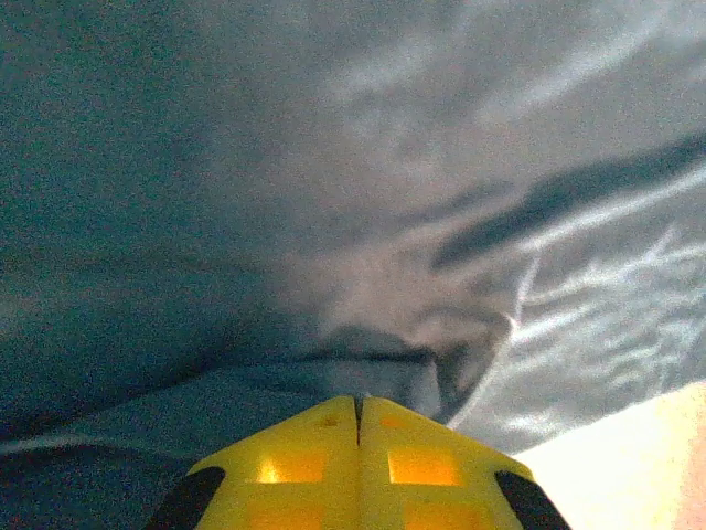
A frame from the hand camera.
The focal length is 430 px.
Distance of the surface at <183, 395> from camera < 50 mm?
No
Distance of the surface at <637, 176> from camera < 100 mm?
No
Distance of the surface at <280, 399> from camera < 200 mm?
Yes
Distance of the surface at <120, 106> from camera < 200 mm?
Yes
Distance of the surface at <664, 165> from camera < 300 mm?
Yes
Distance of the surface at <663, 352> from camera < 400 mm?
Yes
